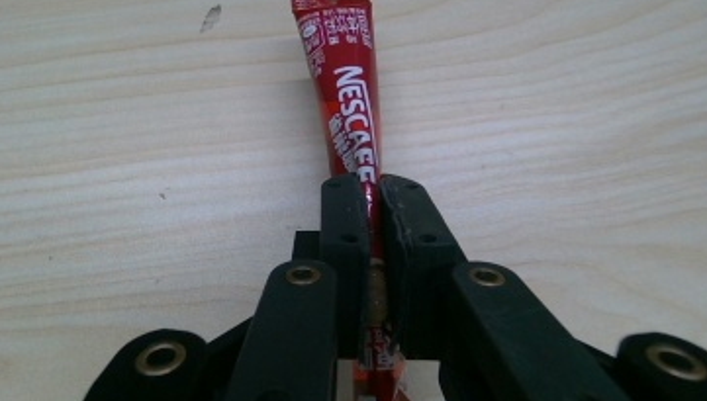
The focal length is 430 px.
How far is the spot at pixel (678,308) located from the red Nescafe stick sachet at (345,83)? Write numbers in words. -> Eleven centimetres
Tell me if the spot at pixel (678,308) is beyond 30 centimetres from the camera. -> Nope
For the spot at pixel (44,180) and the red Nescafe stick sachet at (345,83), whose distance to the camera is larger? -> The spot at pixel (44,180)
20 centimetres — is the spot at pixel (349,149) closer than that to the camera? -> Yep
Which has the lower depth value, the spot at pixel (216,317) or the spot at pixel (566,169)? -> The spot at pixel (216,317)
